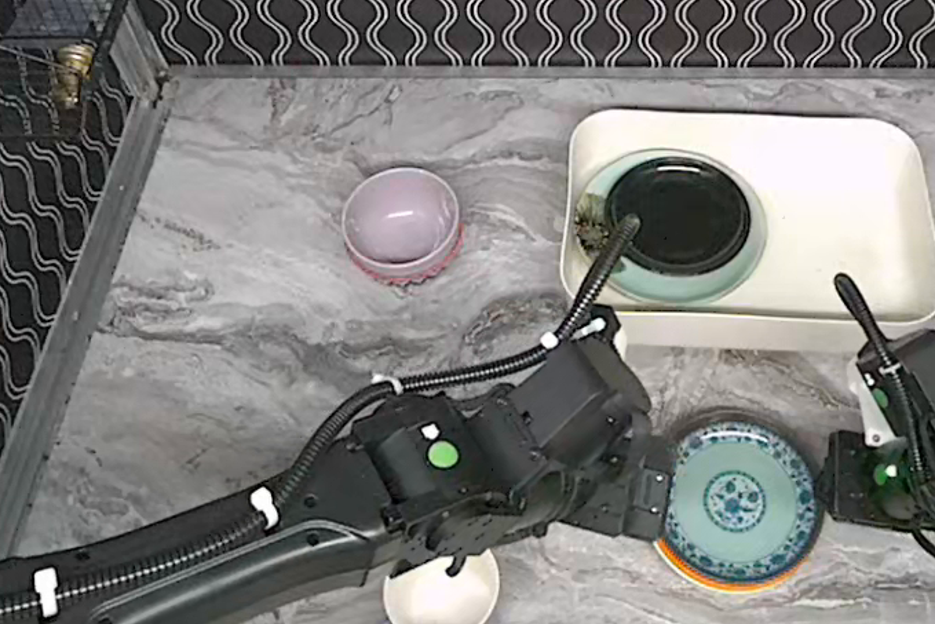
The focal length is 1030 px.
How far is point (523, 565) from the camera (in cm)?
86.8
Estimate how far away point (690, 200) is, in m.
1.054
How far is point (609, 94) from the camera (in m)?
1.205
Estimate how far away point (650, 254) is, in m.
1.027
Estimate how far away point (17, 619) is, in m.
0.426
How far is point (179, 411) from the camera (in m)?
0.956
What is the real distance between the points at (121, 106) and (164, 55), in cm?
7.9
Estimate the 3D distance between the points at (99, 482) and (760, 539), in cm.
58.2
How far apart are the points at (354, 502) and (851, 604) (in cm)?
51.9
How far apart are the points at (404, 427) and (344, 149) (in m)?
0.655
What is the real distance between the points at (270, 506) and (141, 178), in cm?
75.2
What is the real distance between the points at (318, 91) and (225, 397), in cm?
38.9
